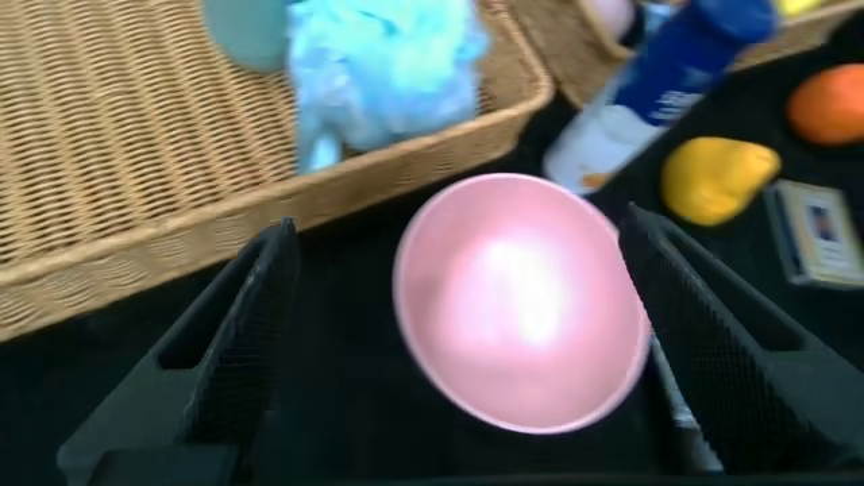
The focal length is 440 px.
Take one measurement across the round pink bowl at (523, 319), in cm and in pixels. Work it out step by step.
Real size ≈ 14.6 cm
Edges: (471, 179), (563, 431)
Size in pixels = √((563 - 471)² + (431 - 179)²) = 268 px
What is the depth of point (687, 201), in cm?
35.5
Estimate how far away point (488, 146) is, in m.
0.331
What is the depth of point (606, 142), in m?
0.297
